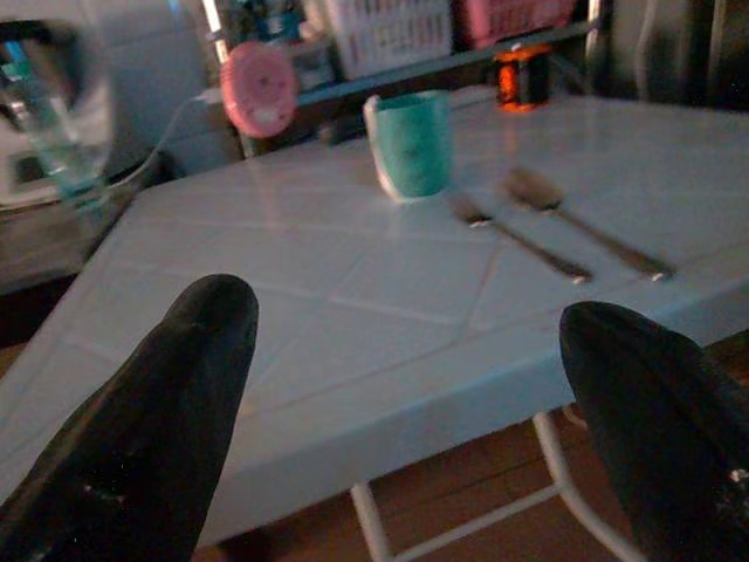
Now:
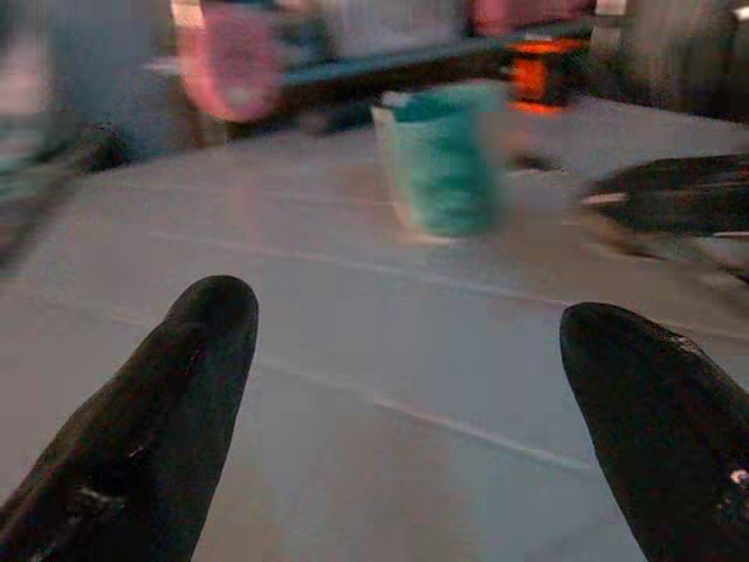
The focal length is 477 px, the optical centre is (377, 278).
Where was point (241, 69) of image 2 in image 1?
[267, 94]
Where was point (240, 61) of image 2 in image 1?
[266, 87]
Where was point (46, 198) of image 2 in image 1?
[118, 206]
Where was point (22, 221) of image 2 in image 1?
[102, 223]
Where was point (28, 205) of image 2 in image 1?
[105, 212]
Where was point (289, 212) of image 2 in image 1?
[301, 199]
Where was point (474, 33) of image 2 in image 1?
[469, 47]
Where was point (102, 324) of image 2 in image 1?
[164, 276]
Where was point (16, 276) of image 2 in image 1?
[103, 256]
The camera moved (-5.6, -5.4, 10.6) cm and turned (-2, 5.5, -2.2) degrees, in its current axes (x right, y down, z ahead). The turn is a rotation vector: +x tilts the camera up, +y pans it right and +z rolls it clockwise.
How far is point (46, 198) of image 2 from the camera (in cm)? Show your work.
Same point in image 1: (118, 206)
Lens distortion: small
Corrected for the turn = (118, 206) rotated by (2, -5.5, 2.2) degrees = (57, 173)
Parallax in y = 173 - 198 = -25 px
Pixels from centre = 173 - 278 = -105 px
Depth = (focal length · move down - pixels from centre · move ahead) / parallax = (477 · (-5.4) - (-105) · 10.6) / (-25) = (-2575.8 - (-1113)) / (-25) = -1462.8 / (-25) = 58.5 cm
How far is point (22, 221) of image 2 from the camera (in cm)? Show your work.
Same point in image 1: (102, 223)
Lens distortion: small
Corrected for the turn = (102, 223) rotated by (2, -5.5, 2.2) degrees = (38, 190)
Parallax in y = 190 - 221 = -31 px
Pixels from centre = 190 - 278 = -88 px
Depth = (focal length · move down - pixels from centre · move ahead) / parallax = (477 · (-5.4) - (-88) · 10.6) / (-31) = (-2575.8 - (-932.8)) / (-31) = -1643 / (-31) = 53.0 cm
